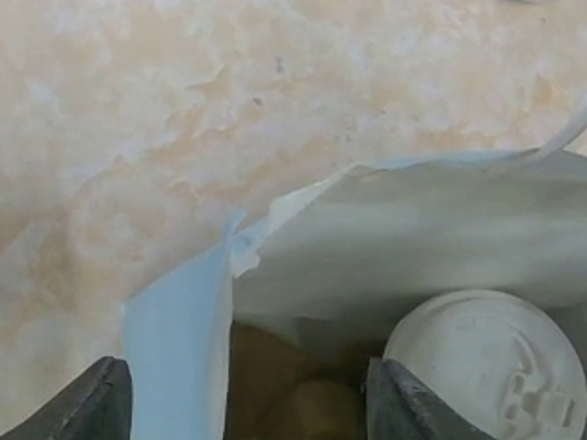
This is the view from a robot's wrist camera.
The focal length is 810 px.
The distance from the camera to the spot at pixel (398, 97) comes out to 49.7 centimeters.
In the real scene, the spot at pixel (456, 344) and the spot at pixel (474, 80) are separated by 22.5 centimeters, point to point.
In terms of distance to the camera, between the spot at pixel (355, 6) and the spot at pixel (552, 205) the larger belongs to the spot at pixel (355, 6).
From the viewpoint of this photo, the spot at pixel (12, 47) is 42.9 centimeters away.
